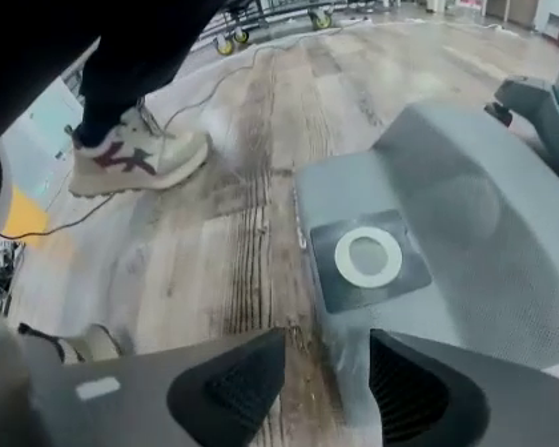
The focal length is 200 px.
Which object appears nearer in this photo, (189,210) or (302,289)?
(302,289)

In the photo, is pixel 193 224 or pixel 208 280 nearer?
pixel 208 280

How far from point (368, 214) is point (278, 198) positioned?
11.5 centimetres

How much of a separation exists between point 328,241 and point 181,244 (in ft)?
0.666

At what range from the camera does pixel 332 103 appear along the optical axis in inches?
14.10

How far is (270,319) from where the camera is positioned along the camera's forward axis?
0.180 metres

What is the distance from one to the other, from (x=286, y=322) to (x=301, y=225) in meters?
0.104

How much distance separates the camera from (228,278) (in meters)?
0.221

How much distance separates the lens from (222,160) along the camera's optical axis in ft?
1.168

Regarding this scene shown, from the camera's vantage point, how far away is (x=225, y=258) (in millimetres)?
236

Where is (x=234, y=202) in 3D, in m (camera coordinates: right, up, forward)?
(-0.062, 0.029, 0.283)

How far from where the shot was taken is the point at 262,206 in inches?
10.26

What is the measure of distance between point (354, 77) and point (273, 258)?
1.557ft

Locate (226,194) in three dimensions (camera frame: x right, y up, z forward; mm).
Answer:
(-78, 42, 298)

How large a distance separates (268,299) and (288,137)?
261mm

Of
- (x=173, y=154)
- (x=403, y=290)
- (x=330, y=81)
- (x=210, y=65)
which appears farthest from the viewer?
(x=210, y=65)

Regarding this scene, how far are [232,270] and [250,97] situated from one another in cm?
46.7

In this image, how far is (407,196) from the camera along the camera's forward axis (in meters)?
0.181

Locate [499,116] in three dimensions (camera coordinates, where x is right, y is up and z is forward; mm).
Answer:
(317, 175, 166)

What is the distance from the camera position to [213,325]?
0.197 metres

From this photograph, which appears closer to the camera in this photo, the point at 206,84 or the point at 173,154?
the point at 173,154

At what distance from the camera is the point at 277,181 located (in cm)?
27.8

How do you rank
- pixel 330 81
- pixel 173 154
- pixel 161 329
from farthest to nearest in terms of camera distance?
pixel 330 81 → pixel 173 154 → pixel 161 329
